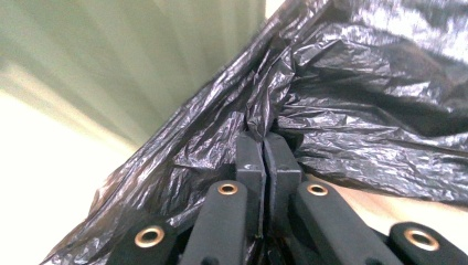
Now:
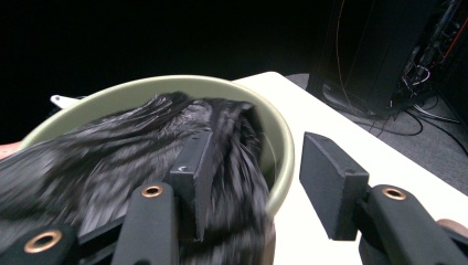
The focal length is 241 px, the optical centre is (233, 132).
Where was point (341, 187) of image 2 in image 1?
on the gripper
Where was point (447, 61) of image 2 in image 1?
out of view
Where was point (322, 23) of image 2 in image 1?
out of view
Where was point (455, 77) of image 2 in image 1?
out of view
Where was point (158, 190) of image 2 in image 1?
on the gripper
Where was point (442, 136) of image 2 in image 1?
out of view
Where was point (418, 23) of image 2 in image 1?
out of view
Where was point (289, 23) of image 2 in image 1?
out of view
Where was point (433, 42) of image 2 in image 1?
out of view
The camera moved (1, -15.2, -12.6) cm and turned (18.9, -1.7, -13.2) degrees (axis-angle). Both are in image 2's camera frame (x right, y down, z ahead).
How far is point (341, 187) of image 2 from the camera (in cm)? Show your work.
Match in image 1: it moves with the camera, so can't triangulate
Depth by eye: about 7.1 cm
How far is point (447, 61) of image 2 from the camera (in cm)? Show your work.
Match in image 1: out of view, so can't triangulate
Depth by eye: about 160.7 cm
